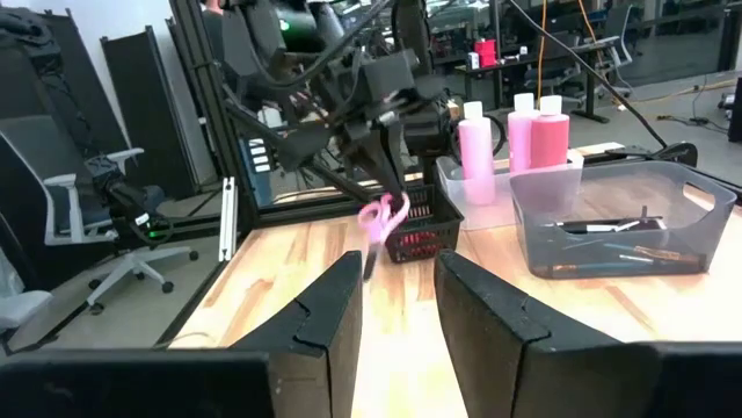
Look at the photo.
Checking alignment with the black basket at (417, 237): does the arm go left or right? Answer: right
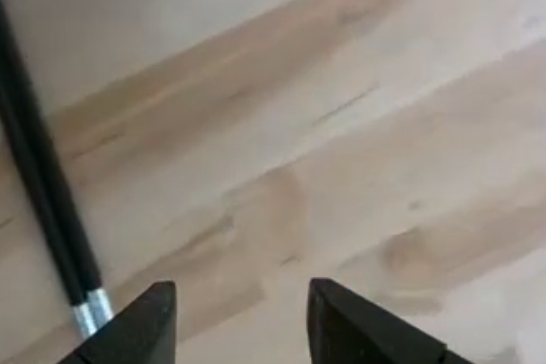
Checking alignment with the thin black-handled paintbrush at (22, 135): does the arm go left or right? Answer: left
